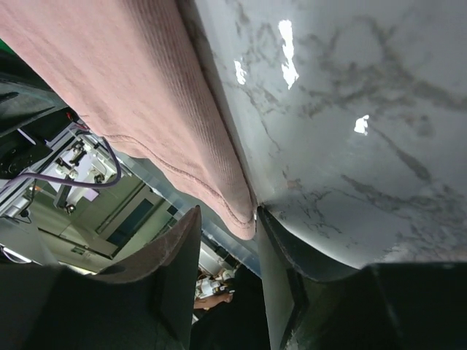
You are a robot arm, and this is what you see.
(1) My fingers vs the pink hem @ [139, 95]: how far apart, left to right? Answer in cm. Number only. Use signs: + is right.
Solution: -3.4
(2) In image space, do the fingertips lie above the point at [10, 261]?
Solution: yes
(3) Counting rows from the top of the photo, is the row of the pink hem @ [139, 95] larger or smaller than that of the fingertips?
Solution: smaller
